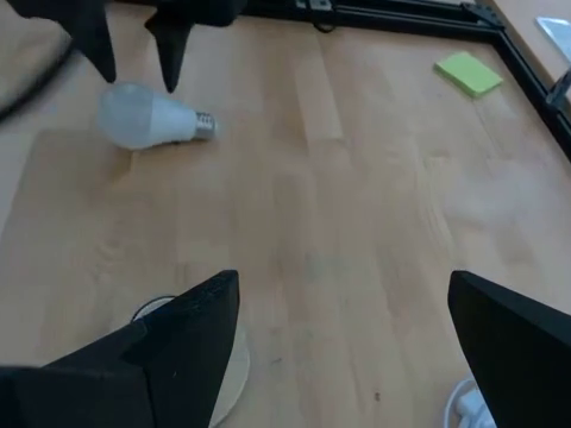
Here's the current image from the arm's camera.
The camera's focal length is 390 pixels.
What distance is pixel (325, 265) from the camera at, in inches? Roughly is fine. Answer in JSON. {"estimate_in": 13}
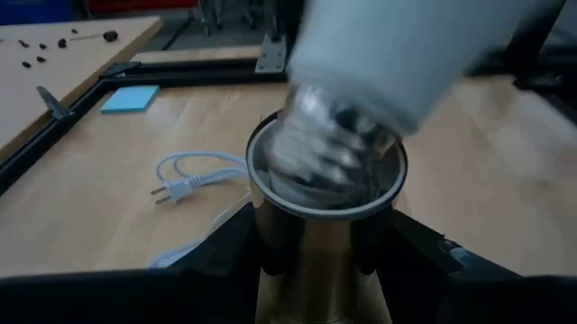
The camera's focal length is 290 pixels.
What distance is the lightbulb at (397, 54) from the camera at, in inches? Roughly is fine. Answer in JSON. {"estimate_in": 2}
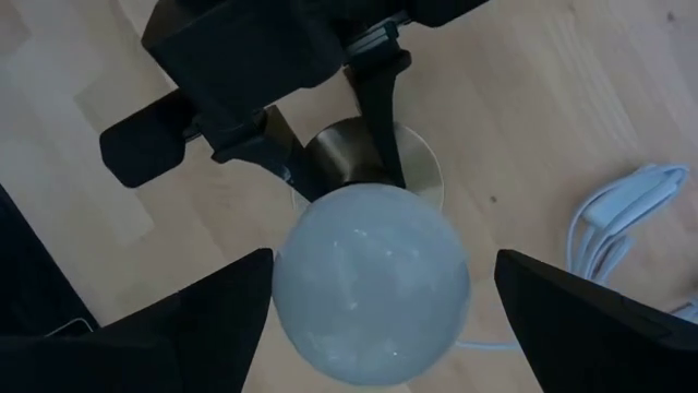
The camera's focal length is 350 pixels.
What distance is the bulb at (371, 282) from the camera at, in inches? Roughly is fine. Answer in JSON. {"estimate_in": 4}
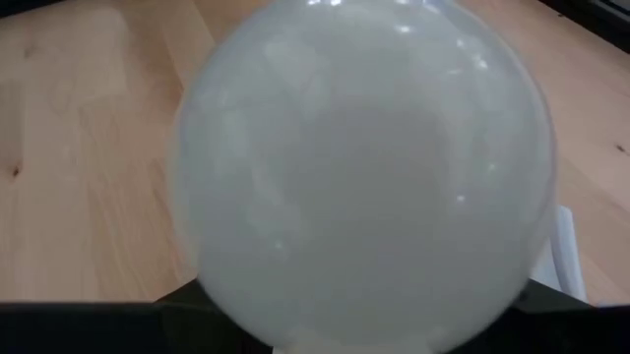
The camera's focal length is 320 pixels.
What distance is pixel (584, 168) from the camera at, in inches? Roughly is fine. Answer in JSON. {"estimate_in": 8}
